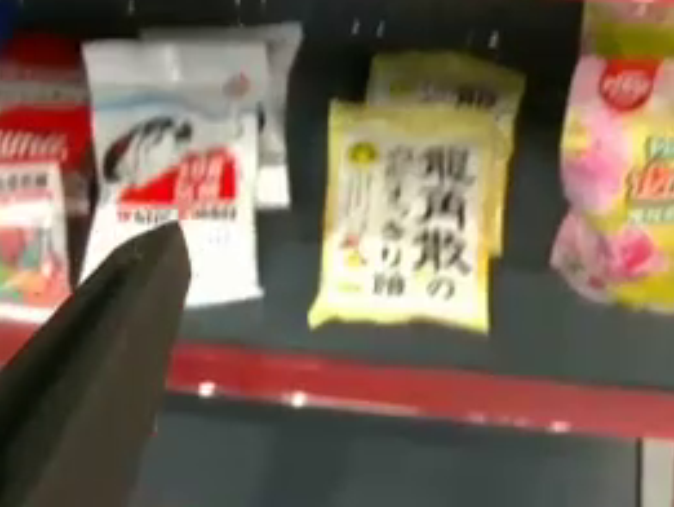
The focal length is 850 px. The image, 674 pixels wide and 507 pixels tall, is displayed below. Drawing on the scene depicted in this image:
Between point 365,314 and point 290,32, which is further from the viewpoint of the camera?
point 290,32

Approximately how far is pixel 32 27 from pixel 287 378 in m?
0.406

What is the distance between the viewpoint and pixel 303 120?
72.9cm

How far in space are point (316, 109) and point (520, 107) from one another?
0.178 m

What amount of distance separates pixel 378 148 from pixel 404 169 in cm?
2.6

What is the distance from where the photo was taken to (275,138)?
68.9 centimetres

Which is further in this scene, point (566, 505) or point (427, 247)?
point (566, 505)

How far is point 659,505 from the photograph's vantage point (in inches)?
40.14

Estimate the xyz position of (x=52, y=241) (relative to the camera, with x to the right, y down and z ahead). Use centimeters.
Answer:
(-20.8, -0.7, 65.5)

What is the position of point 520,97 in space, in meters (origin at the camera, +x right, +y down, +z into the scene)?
(0.155, -0.132, 0.708)

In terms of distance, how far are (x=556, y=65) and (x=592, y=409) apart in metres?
0.299

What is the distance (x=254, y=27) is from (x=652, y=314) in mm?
416

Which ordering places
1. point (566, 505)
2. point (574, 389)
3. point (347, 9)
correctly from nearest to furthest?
point (574, 389), point (347, 9), point (566, 505)

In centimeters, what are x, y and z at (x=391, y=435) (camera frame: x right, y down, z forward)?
(6.4, 21.6, 99.1)

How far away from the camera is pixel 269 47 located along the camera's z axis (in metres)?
0.736

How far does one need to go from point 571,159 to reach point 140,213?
32.3 cm

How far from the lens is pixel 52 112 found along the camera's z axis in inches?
27.50

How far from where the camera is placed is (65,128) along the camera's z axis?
2.244 ft

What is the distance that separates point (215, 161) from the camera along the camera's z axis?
26.13 inches

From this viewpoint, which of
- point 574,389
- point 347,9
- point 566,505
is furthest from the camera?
point 566,505

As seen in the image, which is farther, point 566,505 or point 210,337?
point 566,505

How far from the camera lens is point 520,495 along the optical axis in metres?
0.953

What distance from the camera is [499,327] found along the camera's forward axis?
0.634 metres
